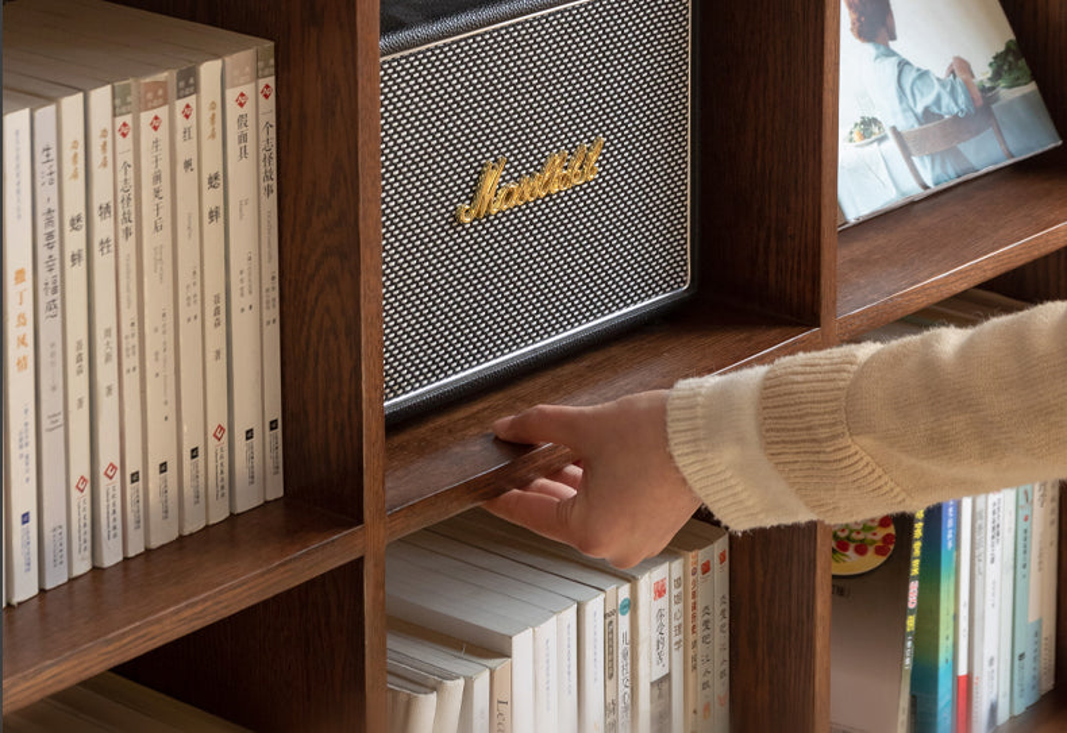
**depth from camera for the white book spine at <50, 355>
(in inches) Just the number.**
36.0

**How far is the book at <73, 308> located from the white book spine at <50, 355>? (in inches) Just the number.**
0.8

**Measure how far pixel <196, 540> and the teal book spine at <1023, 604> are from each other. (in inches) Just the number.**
28.2

